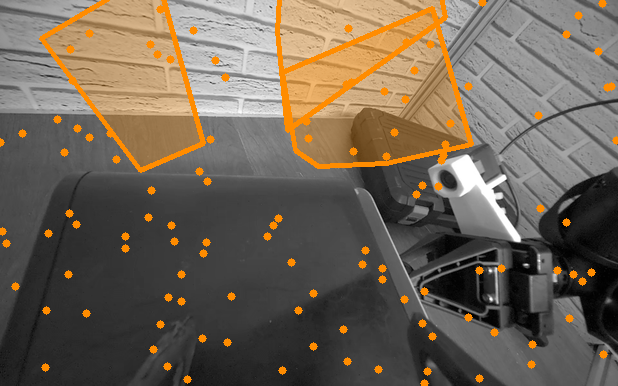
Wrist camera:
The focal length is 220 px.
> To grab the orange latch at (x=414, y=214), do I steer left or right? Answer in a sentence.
With the gripper as reference, the orange latch at (x=414, y=214) sits to the right.
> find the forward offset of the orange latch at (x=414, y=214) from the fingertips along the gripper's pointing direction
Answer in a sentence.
In the pointing direction, the distance still to close between the jaws and the orange latch at (x=414, y=214) is 29.2 centimeters.
